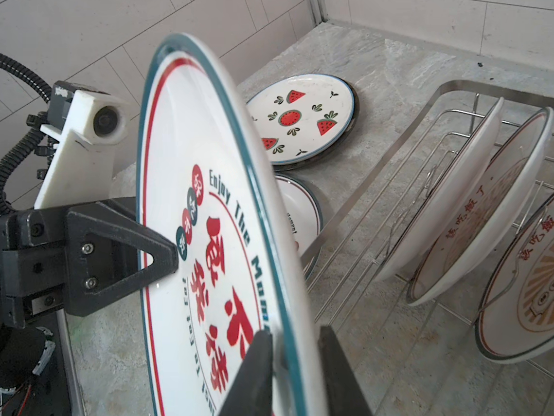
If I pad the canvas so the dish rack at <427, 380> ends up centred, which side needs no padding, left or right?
left
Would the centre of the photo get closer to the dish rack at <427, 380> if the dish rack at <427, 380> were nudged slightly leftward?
yes
